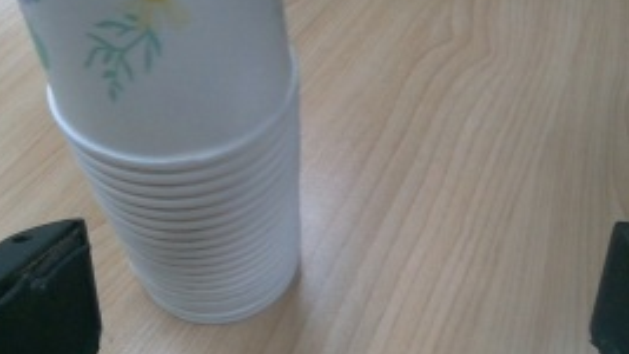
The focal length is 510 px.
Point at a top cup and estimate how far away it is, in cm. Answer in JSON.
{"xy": [161, 41], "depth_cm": 10.8}
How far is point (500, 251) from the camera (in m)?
0.23
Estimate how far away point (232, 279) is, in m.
0.19
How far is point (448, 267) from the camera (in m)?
0.23
